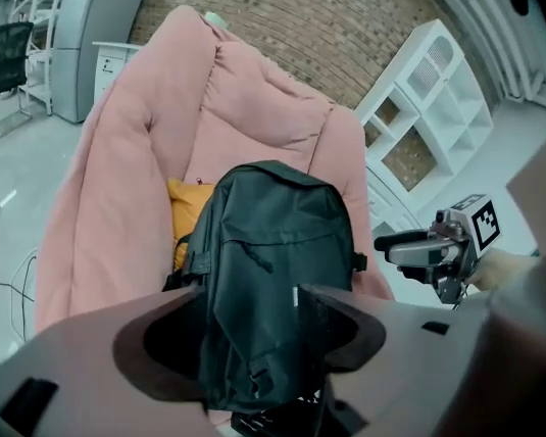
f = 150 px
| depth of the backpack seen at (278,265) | 23 cm |
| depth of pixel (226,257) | 17 cm |
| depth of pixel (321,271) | 26 cm |
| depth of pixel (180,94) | 19 cm |
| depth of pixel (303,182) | 29 cm |
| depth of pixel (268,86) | 29 cm |
